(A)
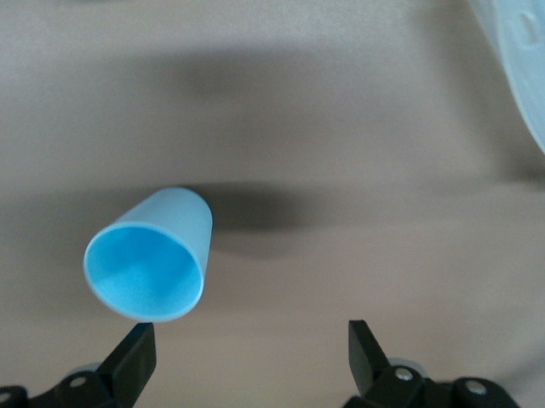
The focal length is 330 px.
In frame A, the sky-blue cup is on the left.
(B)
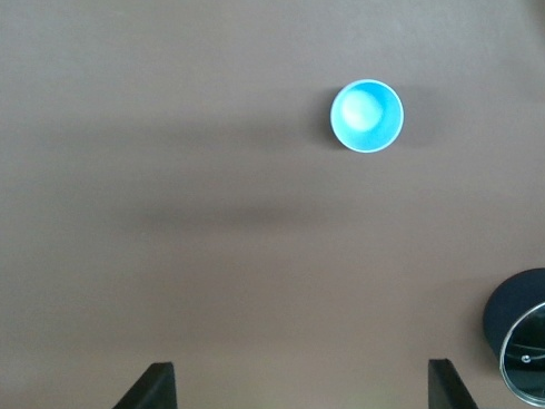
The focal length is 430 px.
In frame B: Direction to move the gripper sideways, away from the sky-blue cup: left.
